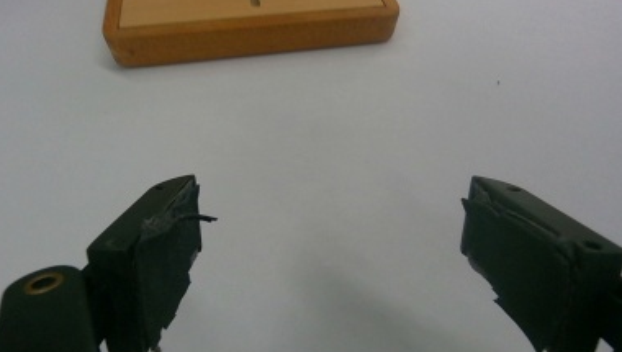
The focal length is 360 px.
What's the distance to the point at (249,18) from the camera position (cm)?
=> around 20.4 centimeters
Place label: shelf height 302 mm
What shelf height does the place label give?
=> 302 mm
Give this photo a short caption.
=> Open gripper above a white surface
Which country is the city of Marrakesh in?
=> Marrakesh is in Morocco.
How far off is the surface at (555,249) from whoever took this picture (cm)?
=> around 6.8 centimeters
How much distance separates the camera from the surface at (545,151) (cm)?
=> around 19.2 centimeters
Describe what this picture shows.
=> Two dark gripper fingers with torn, worn coverings are open over a plain white surface, with the edge of a wooden board or tray visible at the top.
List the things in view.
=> Two dark gripper fingers, a wooden board or tray, a white surface
